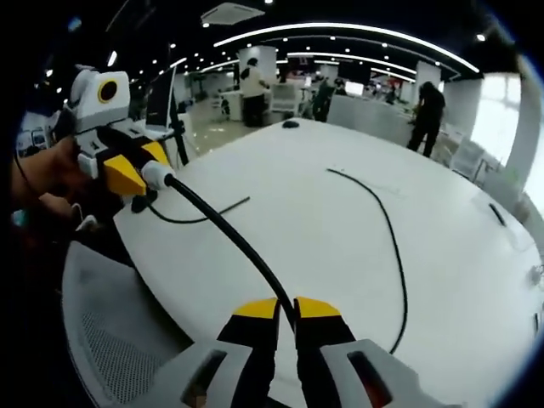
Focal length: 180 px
How much more distant than pixel 178,140 is pixel 322,110? (Unit: metres)
Answer: 1.617 m.
What's the distance between pixel 310,244 and pixel 322,110? (Unit: metres)
Answer: 2.525 m.
What's the depth to pixel 253,159? (Unit: metres)
Answer: 0.612 m.
Distance from camera to pixel 310,244 minus distance to pixel 175,314: what is it? (Unit: metres)
Answer: 0.120 m.
